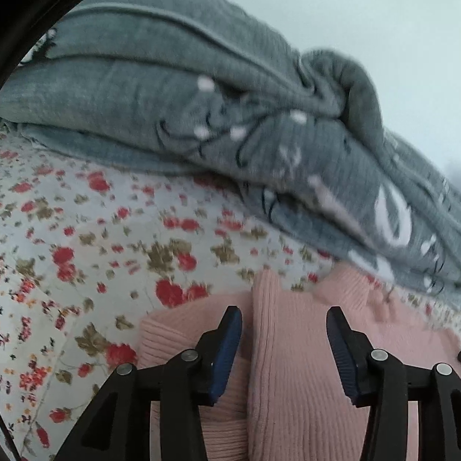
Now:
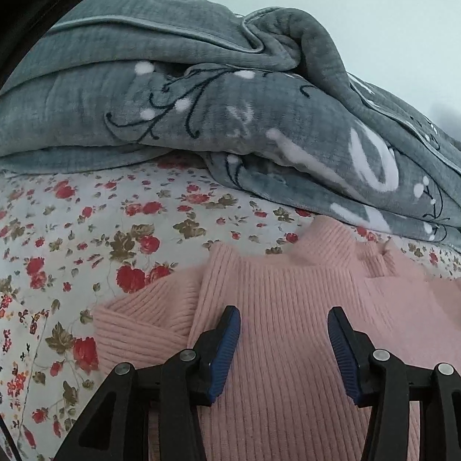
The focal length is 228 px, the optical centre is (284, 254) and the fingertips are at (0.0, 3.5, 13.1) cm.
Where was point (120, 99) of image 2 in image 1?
[178, 109]
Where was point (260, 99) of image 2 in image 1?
[309, 146]
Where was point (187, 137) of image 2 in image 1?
[234, 165]
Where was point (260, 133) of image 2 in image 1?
[302, 178]
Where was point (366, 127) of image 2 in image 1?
[392, 185]
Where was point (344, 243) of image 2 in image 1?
[359, 290]
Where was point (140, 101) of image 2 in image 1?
[196, 116]
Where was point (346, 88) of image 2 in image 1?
[380, 145]
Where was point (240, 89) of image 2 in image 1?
[293, 131]
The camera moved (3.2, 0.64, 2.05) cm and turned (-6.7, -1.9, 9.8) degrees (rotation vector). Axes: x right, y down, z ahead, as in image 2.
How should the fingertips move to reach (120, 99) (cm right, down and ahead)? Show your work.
Same point in image 1: (178, 109)
Lens distortion: too large to triangulate
Depth by eye ≈ 12.7 cm
Right of the camera ≈ -14.8 cm
Down from the camera ≈ -14.0 cm
From the fingertips = (right, down, depth) - fingertips = (-14.8, -14.0, 12.7) - (0.0, 3.5, 13.1) = (-14.8, -17.5, -0.4) cm
Between the fingers? no
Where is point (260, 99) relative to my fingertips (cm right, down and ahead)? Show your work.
Same point in image 1: (309, 146)
Lens distortion: too large to triangulate
Depth by eye ≈ 16.6 cm
Right of the camera ≈ -2.1 cm
Down from the camera ≈ -13.6 cm
From the fingertips = (right, down, depth) - fingertips = (-2.1, -13.6, 16.6) - (0.0, 3.5, 13.1) = (-2.1, -17.1, 3.5) cm
Between the fingers? no
